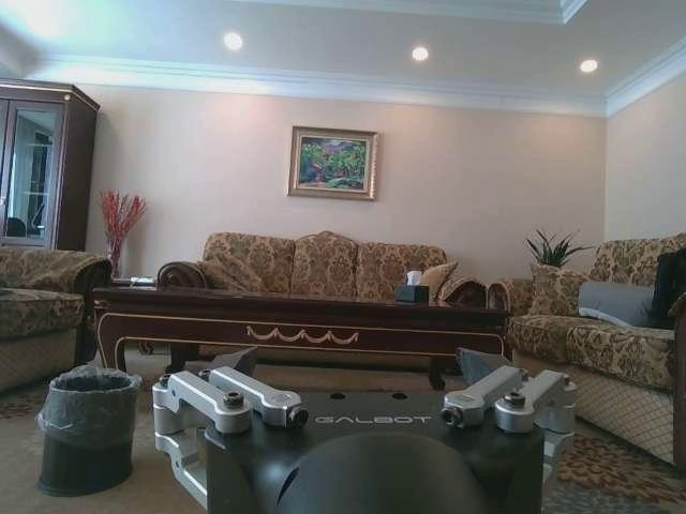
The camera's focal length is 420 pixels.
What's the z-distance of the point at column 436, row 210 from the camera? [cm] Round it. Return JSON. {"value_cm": 369}
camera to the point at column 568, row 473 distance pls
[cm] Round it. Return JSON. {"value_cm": 126}
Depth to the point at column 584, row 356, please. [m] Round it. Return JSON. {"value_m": 1.67}
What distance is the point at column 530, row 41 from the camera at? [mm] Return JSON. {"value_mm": 3041}
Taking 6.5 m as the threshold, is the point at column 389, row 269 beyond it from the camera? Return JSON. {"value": false}
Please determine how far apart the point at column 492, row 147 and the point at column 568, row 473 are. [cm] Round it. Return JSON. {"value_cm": 306}
